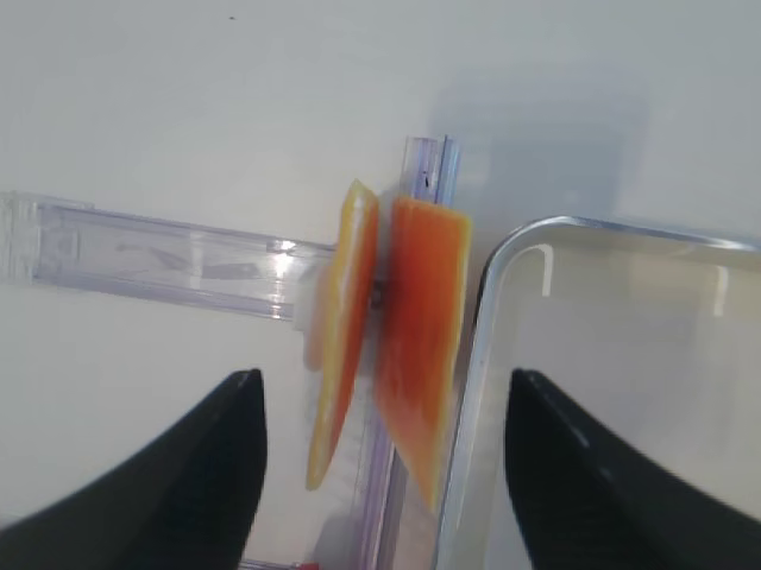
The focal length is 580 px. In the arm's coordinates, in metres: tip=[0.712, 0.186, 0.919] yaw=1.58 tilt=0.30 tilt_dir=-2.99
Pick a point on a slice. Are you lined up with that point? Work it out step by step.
Slice: at (429, 234)
Spot straight below the gripper: (392, 315)
Error right in the image ≈ 0.012 m
Error up in the image ≈ 0.031 m
Image right, in the arm's axes = (cos(yaw), sin(yaw)) = (cos(1.58), sin(1.58)) = (-0.009, 1.000)
Image up, in the arm's axes = (-sin(yaw), cos(yaw)) = (-1.000, -0.009)
Move = error right × image right + error up × image up = 0.012 × (-0.009, 1.000) + 0.031 × (-1.000, -0.009) = (-0.031, 0.012) m
Goal = tip + move = (0.712, 0.186) + (-0.031, 0.012) = (0.681, 0.198) m
Distance to move = √((-0.031)² + 0.012²) = 0.033 m
Lined up (within 0.02 m)? 0.033 ≥ 0.02, so no
